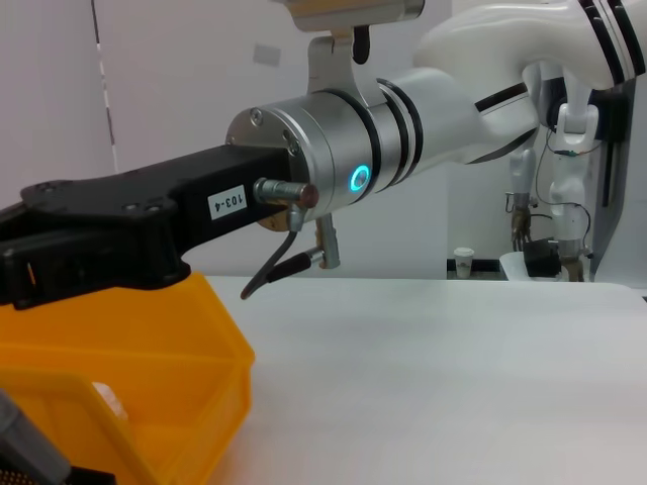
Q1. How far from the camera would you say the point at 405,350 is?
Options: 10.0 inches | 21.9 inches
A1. 21.9 inches

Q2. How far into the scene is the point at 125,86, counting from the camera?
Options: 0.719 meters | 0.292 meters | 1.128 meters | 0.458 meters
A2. 0.719 meters

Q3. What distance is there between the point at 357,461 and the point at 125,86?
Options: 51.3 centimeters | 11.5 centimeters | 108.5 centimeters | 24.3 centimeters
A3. 51.3 centimeters

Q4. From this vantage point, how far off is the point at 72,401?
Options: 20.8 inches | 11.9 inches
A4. 11.9 inches

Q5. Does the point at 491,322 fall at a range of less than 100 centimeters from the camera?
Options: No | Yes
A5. Yes

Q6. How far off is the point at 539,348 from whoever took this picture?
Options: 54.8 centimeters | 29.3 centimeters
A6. 54.8 centimeters

